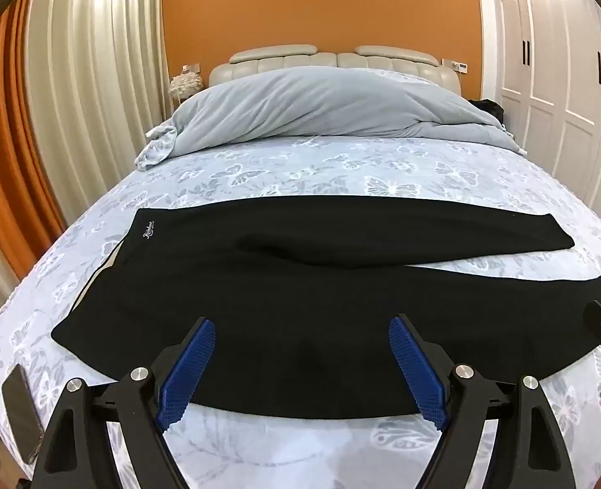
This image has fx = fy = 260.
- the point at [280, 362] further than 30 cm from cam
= no
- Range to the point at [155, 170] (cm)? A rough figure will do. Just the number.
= 77
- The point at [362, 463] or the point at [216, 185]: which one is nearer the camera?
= point at [362, 463]
